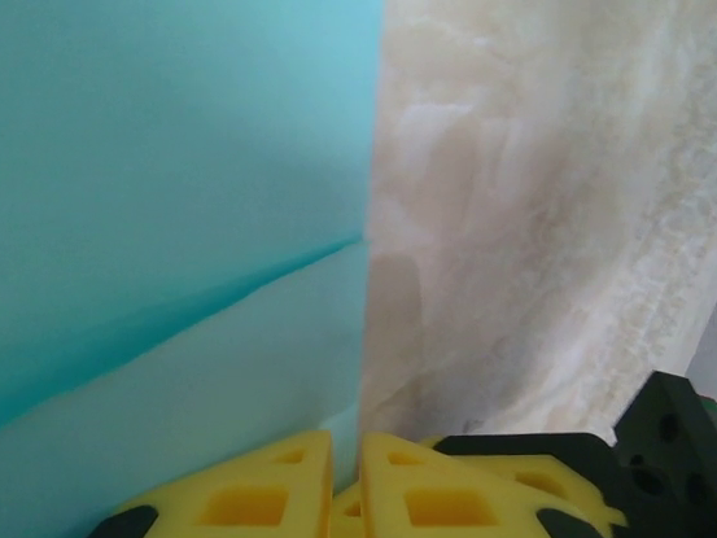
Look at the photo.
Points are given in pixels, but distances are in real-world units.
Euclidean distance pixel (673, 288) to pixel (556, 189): 22 cm.
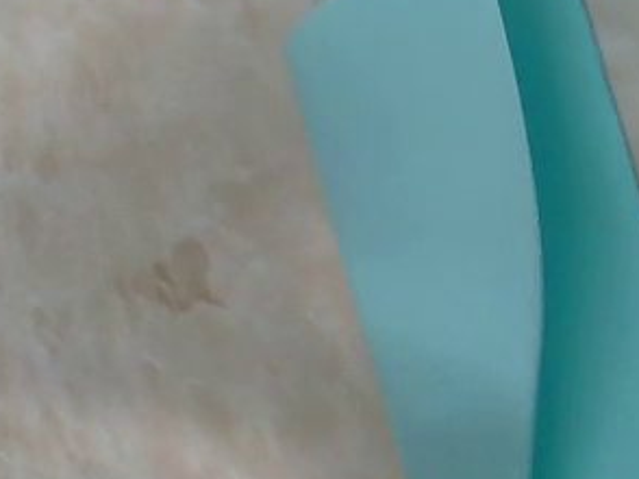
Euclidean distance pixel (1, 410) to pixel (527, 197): 39 cm.
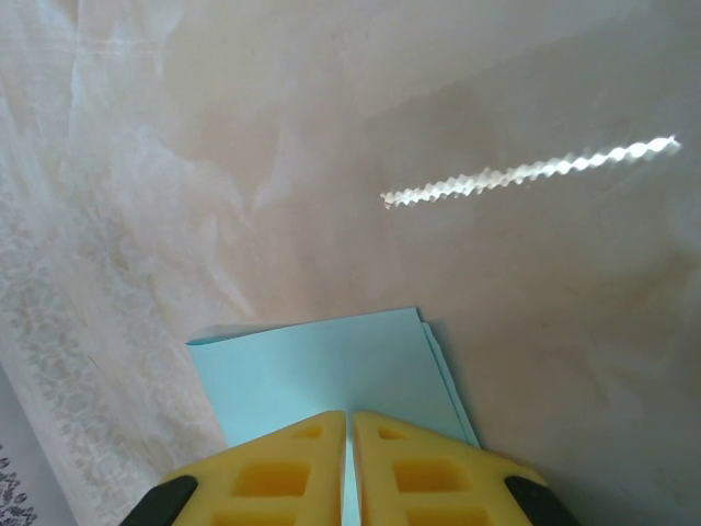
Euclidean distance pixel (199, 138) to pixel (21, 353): 42 cm.
